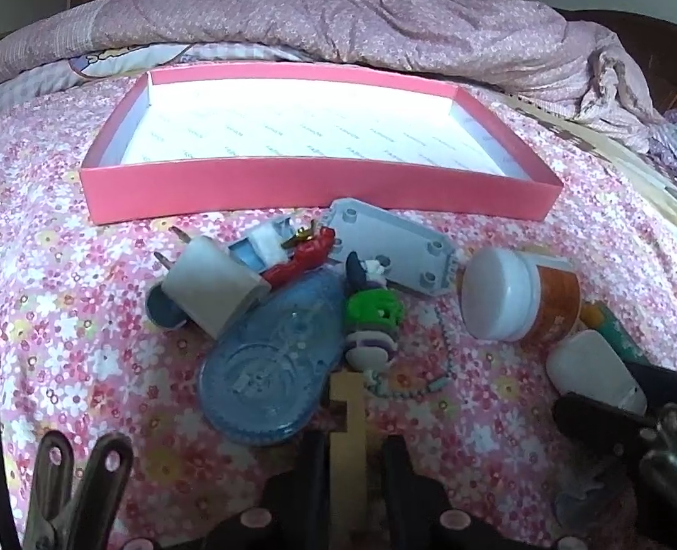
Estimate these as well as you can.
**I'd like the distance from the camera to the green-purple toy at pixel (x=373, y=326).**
From the lens, the green-purple toy at pixel (x=373, y=326) is about 136mm away.

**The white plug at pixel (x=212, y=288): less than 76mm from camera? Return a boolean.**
false

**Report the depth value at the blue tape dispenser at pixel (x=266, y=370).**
The scene depth at the blue tape dispenser at pixel (x=266, y=370) is 122mm.

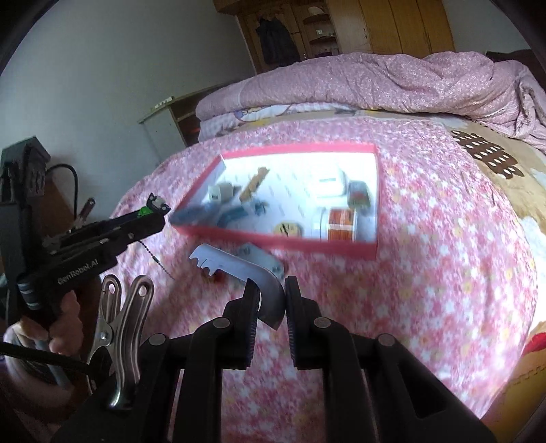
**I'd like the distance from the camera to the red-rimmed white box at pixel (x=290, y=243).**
From the lens, the red-rimmed white box at pixel (x=290, y=243) is about 217mm away.

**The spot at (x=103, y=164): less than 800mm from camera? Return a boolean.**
false

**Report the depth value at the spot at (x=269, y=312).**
The scene depth at the spot at (x=269, y=312) is 108mm.

